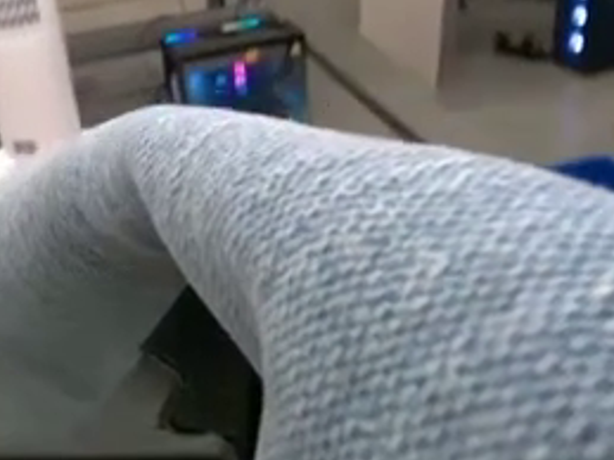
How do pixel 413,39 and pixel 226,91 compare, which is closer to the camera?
pixel 226,91
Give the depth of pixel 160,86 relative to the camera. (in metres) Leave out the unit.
2.77
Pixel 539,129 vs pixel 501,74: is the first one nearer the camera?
yes
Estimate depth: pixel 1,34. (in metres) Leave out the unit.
1.31
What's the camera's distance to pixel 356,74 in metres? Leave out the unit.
3.70
